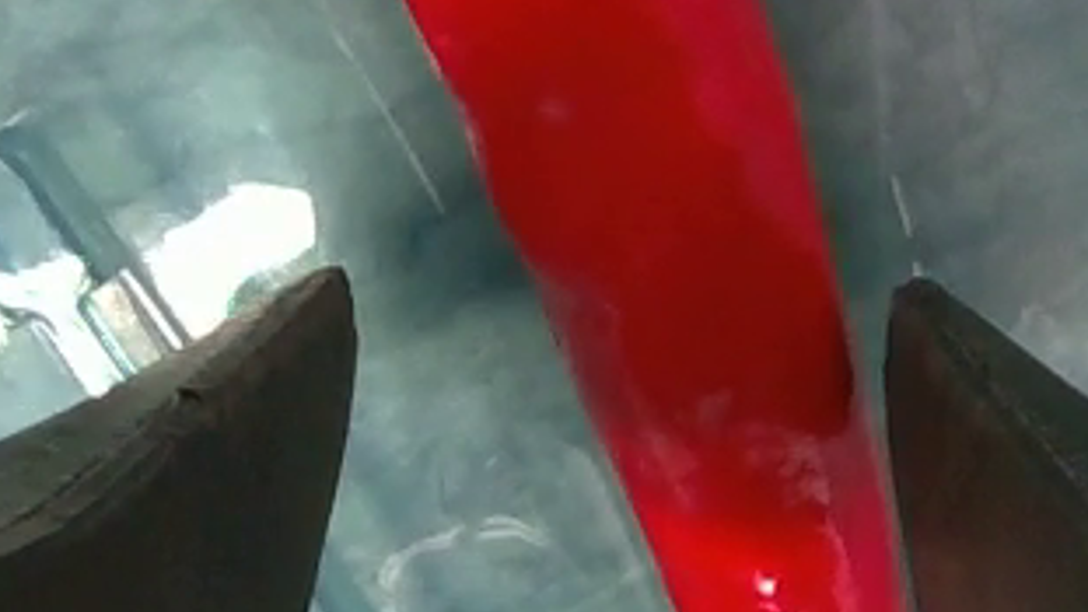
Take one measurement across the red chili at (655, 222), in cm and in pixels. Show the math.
Real span ≈ 3.0 cm
Opposite edges: (527, 265), (813, 171)
Span in the image = √((813 - 527)² + (265 - 171)²) = 301 px
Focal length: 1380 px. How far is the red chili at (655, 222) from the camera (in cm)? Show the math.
Depth = focal length × real span / span in the image = 1380 × 3.0 / 301 = 13.8 cm
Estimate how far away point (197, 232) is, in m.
0.16
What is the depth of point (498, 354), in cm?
16.5
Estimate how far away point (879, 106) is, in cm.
15.5
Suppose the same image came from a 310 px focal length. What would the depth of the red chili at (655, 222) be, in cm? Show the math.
Depth = focal length × real span / span in the image = 310 × 3.0 / 301 = 3.1 cm
